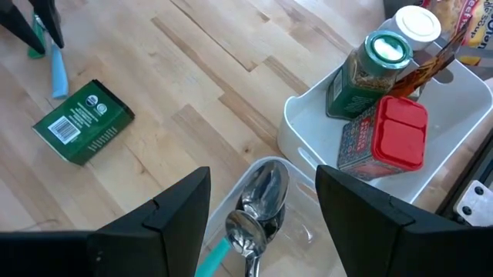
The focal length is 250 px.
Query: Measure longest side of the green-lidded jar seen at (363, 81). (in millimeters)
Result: roughly 107 mm
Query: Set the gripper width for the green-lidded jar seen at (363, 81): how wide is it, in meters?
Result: roughly 0.051 m
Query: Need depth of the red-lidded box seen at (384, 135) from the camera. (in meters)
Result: roughly 0.220 m
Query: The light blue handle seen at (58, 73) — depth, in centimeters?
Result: roughly 30.3 cm
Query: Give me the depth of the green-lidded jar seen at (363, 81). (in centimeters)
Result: roughly 23.8 cm
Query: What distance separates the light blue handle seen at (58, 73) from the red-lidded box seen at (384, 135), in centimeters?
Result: roughly 36.8 cm
